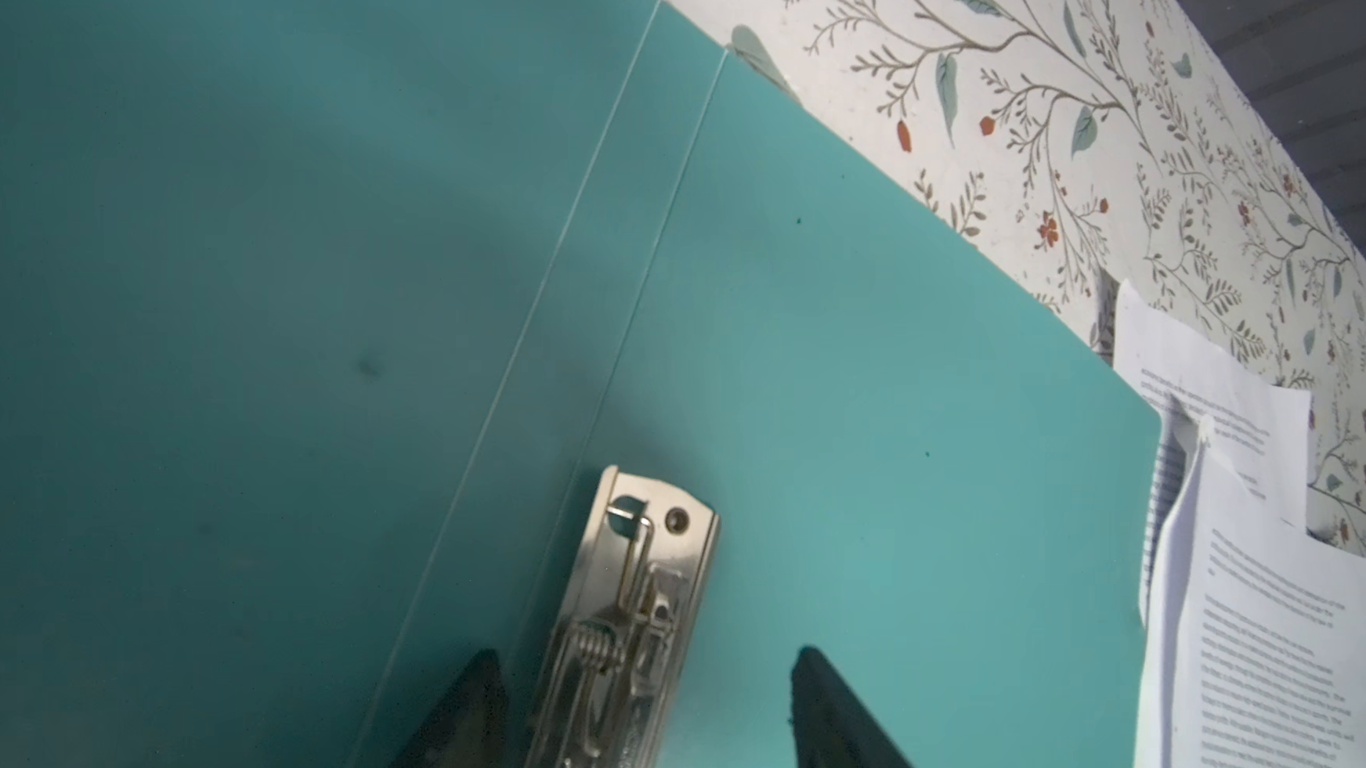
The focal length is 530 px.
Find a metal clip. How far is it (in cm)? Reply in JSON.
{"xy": [641, 600], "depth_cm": 10.2}
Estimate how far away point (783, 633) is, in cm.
12.7
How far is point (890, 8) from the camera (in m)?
0.176
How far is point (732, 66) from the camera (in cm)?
14.0
